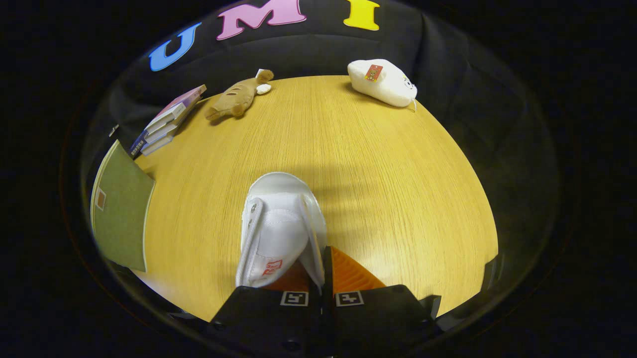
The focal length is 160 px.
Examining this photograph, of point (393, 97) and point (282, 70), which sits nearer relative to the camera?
point (393, 97)

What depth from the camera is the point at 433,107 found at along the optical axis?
0.56 m

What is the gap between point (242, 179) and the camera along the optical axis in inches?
9.48

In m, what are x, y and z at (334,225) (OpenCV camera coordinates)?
(0.015, 0.058, 0.199)

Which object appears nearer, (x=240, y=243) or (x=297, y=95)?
(x=240, y=243)

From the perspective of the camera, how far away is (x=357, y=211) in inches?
8.20

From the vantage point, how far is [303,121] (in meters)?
0.31

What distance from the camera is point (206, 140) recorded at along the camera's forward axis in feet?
1.00

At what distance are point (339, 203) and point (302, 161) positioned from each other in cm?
9.6

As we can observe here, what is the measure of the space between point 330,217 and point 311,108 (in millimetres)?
279

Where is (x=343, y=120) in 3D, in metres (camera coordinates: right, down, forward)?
(0.040, -0.151, 0.303)

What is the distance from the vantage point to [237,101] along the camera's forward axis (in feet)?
1.01

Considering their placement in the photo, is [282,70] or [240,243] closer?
[240,243]

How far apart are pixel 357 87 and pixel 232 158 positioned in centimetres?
34.0

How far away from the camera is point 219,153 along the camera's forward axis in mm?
275

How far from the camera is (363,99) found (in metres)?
0.35

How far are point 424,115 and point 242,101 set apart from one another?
1.479 ft
